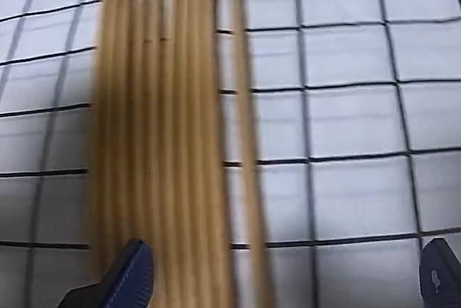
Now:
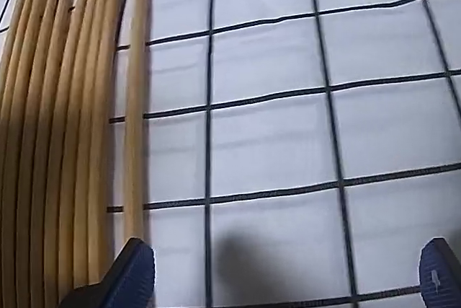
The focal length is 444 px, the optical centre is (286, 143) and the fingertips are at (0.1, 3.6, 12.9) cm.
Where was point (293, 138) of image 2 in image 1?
[372, 117]
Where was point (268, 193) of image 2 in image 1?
[355, 157]
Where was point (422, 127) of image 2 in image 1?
out of view
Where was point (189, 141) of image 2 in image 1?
[290, 114]
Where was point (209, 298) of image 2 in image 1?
[312, 233]
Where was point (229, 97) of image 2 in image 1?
[321, 82]
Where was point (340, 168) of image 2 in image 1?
[408, 141]
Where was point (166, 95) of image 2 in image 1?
[268, 76]
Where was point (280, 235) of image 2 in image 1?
[364, 188]
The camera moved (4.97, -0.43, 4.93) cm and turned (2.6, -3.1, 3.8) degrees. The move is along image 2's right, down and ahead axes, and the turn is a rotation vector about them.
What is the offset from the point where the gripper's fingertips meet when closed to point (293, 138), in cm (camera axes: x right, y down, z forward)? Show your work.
Match in image 1: (372, 117)
Lens distortion: small
Corrected for the turn = (372, 117) rotated by (-2.6, 3.1, -3.8) degrees = (396, 130)
Shift in x = 396 - 293 = 103 px
Pixels from centre = 396 - 286 = 110 px
Depth = (focal length * move right - pixels from centre * move ahead) / shift = (444 * 4.97 - 110 * 4.93) / 103 = (2206.68 - 542.3) / 103 = 1664.38 / 103 = 16.2 cm
Right of the camera = (x - centre x) * depth / focal length = (293 - 286) * 16.2 / 444 = 0.3 cm
Down from the camera = (y - centre y) * depth / focal length = (138 - 143) * 16.2 / 444 = -0.2 cm
From the fingertips = (right, down, depth) - fingertips = (0.3, -0.2, 16.2) - (0.1, 3.6, 12.9) = (0.2, -3.8, 3.3) cm
Would closing now pinch that exact spot? no
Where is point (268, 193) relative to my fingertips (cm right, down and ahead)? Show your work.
Match in image 1: (355, 157)
Lens distortion: small
Corrected for the turn = (355, 157) rotated by (-2.6, 3.1, -3.8) degrees = (381, 172)
Shift in x = 381 - 268 = 113 px
Pixels from centre = 381 - 286 = 95 px
Depth = (focal length * move right - pixels from centre * move ahead) / shift = (444 * 4.97 - 95 * 4.93) / 113 = (2206.68 - 468.35) / 113 = 1738.33 / 113 = 15.4 cm
Right of the camera = (x - centre x) * depth / focal length = (268 - 286) * 15.4 / 444 = -0.6 cm
Down from the camera = (y - centre y) * depth / focal length = (193 - 143) * 15.4 / 444 = 1.7 cm
From the fingertips = (right, down, depth) - fingertips = (-0.6, 1.7, 15.4) - (0.1, 3.6, 12.9) = (-0.7, -1.9, 2.5) cm
Would closing now pinch that exact spot? no
